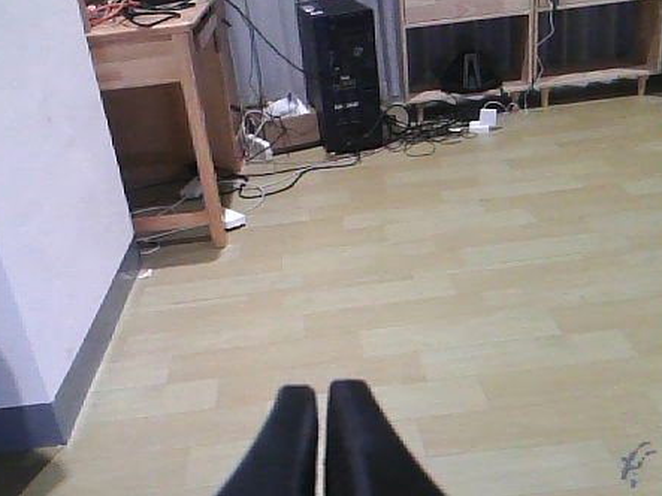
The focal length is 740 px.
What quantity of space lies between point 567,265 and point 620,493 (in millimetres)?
819

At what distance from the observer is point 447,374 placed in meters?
1.599

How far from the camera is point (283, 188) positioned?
2.783 m

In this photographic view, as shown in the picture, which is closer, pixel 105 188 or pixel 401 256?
pixel 105 188

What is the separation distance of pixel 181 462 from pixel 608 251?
1261 mm

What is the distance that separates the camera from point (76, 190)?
173.2 cm

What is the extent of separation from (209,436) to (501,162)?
5.463 feet

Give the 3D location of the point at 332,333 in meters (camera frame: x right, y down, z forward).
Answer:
(0.003, 0.209, 1.806)

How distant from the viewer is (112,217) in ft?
6.588

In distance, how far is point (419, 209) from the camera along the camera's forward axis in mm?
2435

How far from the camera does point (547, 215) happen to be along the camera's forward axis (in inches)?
89.32

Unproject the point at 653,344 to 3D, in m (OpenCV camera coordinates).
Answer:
(0.696, 0.208, 1.626)

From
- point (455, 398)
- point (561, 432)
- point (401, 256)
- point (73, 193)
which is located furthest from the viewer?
point (401, 256)

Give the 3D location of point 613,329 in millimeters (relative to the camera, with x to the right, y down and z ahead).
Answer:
(635, 184, 1692)

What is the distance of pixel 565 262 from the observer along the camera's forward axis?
200.3 centimetres

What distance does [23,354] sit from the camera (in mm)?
1403

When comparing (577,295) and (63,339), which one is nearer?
(63,339)

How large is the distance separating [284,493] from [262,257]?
7.094 feet

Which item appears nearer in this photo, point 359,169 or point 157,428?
point 157,428

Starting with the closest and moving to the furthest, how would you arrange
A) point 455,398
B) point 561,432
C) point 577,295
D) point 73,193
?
1. point 561,432
2. point 455,398
3. point 73,193
4. point 577,295

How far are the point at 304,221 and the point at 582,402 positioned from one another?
1.224m

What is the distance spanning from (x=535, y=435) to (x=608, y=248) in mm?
815

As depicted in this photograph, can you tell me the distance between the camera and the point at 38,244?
146.3cm
